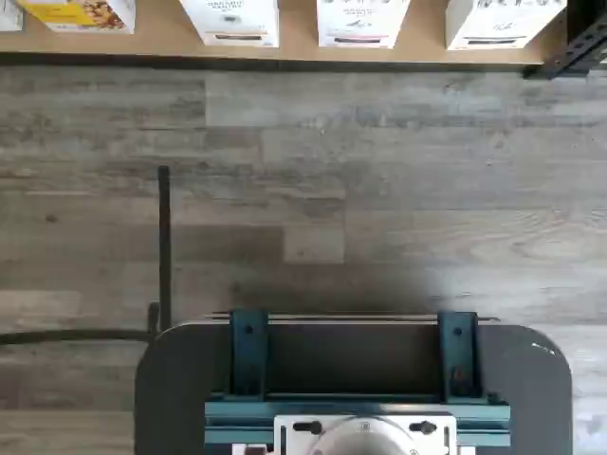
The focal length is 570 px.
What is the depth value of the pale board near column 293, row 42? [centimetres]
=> 92.8
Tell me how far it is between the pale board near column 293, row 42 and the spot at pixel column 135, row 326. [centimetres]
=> 55.1
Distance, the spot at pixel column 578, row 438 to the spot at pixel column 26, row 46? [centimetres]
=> 112.1
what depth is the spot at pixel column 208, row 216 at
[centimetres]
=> 99.8
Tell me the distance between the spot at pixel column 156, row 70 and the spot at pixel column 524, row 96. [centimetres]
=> 64.0
